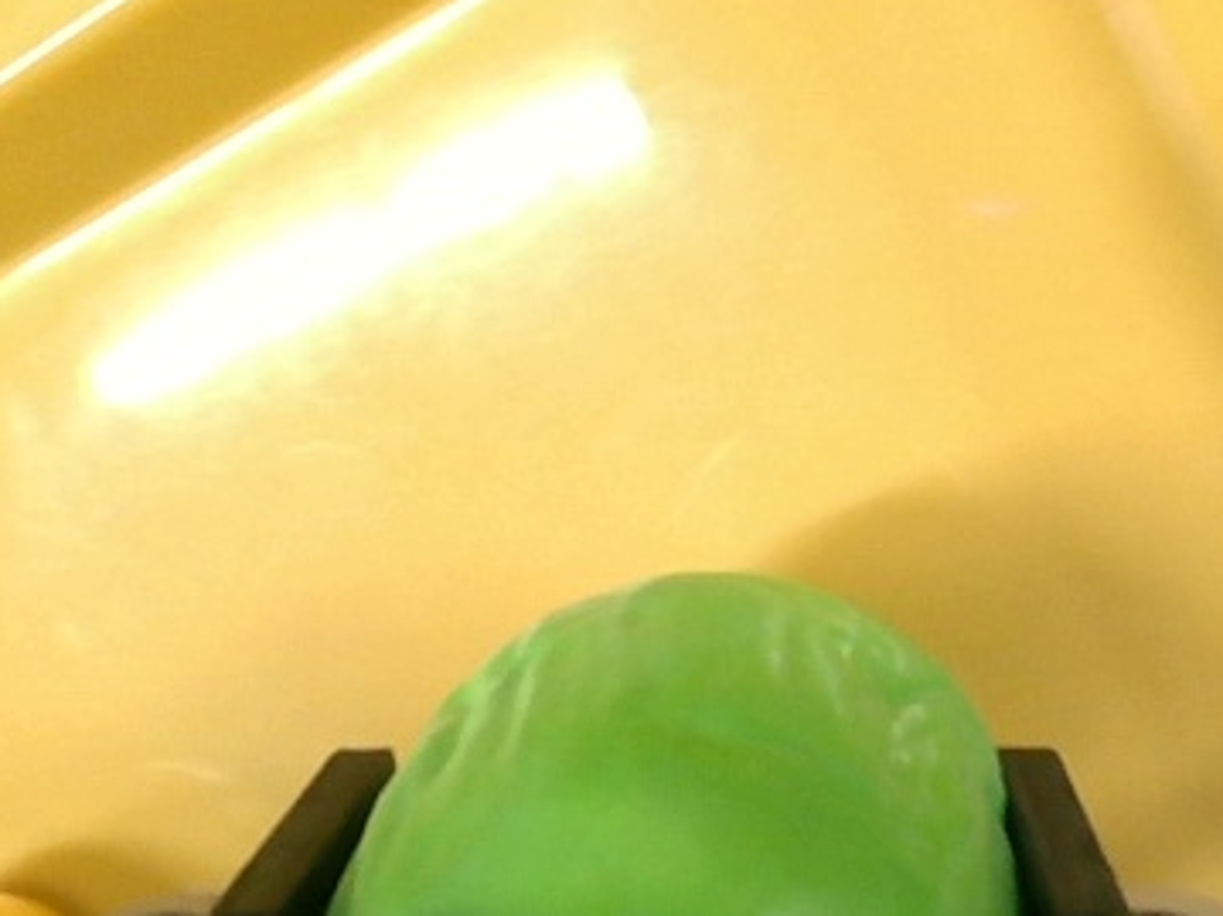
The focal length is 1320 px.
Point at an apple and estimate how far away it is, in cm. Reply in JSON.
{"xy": [666, 880], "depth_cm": 10.8}
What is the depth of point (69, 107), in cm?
18.5
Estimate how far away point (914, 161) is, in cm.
18.0
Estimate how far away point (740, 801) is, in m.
0.113
